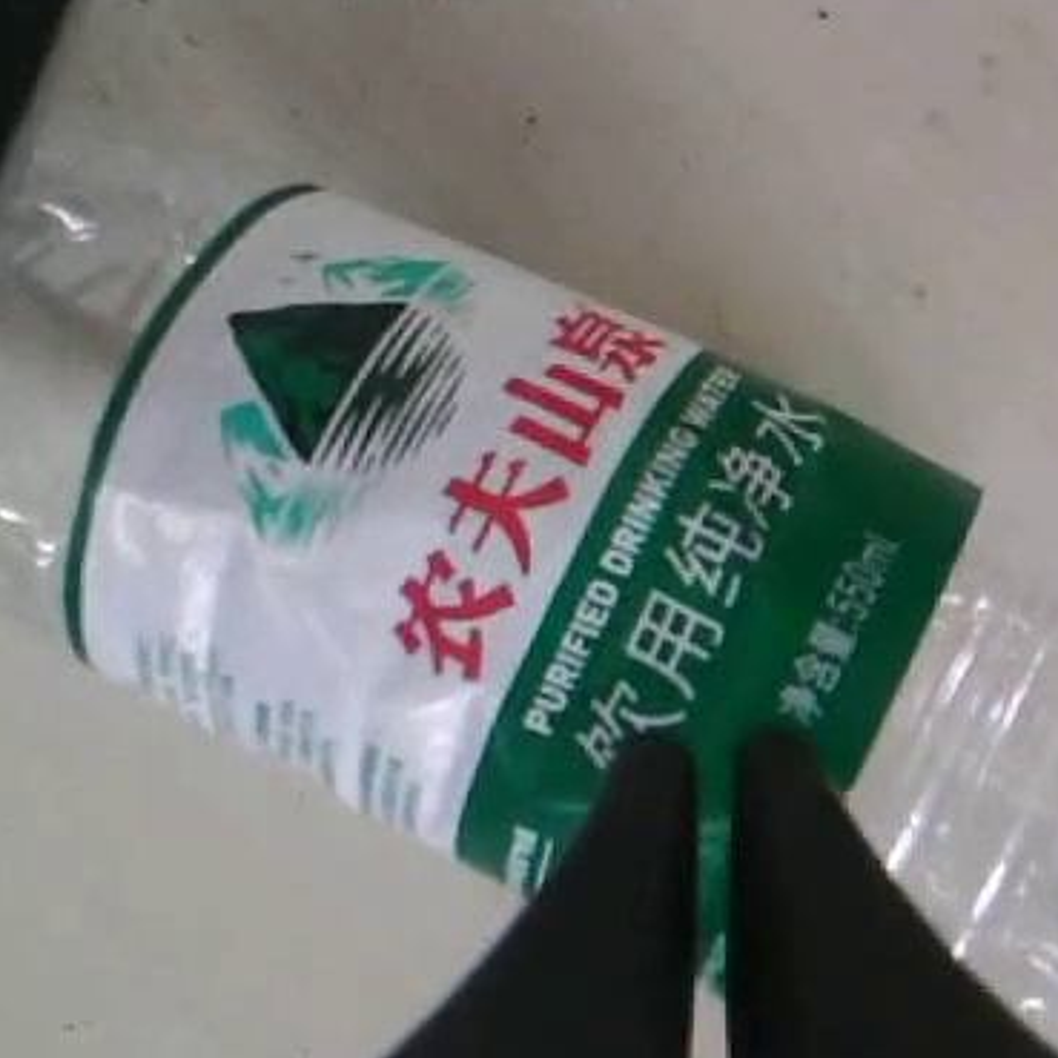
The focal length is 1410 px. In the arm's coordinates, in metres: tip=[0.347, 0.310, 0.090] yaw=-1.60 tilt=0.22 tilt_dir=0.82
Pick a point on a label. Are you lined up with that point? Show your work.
Label: pixel (500, 586)
Spot straight below the gripper: (769, 665)
Offset right in the picture ~ -0.032 m
Offset up in the picture ~ 0.007 m
Picture right, in the arm's axes = (cos(yaw), sin(yaw)) = (cos(-1.60), sin(-1.60)) = (-0.029, -1.000)
Picture up, in the arm's axes = (-sin(yaw), cos(yaw)) = (1.000, -0.029)
Move = offset right * picture right + offset up * picture up = -0.032 * (-0.029, -1.000) + 0.007 * (1.000, -0.029) = (0.008, 0.032) m
New position = tip + move = (0.347, 0.310) + (0.008, 0.032) = (0.355, 0.342) m
Distance to move = sqrt(0.008**2 + 0.032**2) = 0.033 m
Lined up (within 0.02 m)? 0.033 >= 0.02, so no
